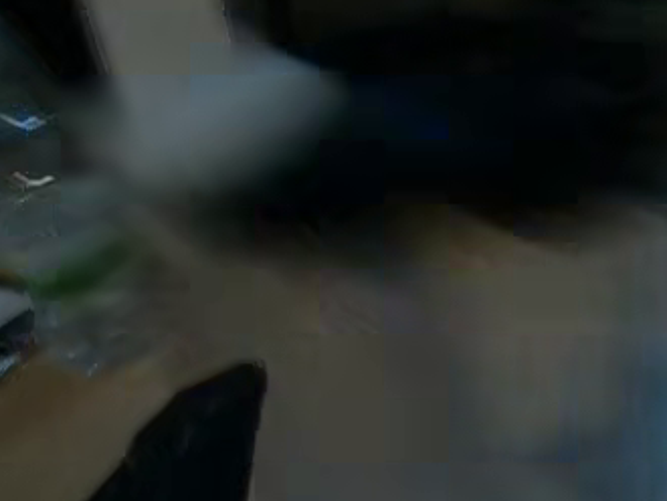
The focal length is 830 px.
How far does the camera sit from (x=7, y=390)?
18.09 inches

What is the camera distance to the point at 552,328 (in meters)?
0.43

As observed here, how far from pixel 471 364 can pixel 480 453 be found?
62 mm

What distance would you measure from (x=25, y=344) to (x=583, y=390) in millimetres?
312

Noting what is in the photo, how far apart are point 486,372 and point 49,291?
8.60 inches

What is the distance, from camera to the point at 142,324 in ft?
1.60

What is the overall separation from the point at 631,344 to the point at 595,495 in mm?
103

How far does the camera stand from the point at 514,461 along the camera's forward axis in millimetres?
352

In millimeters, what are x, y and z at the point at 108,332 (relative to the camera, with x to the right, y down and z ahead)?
(-120, 45, 461)

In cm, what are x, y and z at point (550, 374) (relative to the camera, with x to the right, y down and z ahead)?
(10.7, 6.2, 39.7)

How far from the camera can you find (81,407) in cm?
43.8

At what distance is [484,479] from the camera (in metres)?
0.35

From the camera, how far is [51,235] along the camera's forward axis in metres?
0.42

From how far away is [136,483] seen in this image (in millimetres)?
78

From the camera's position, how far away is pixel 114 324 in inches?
18.32

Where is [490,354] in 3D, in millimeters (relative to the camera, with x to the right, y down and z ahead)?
(80, 54, 417)
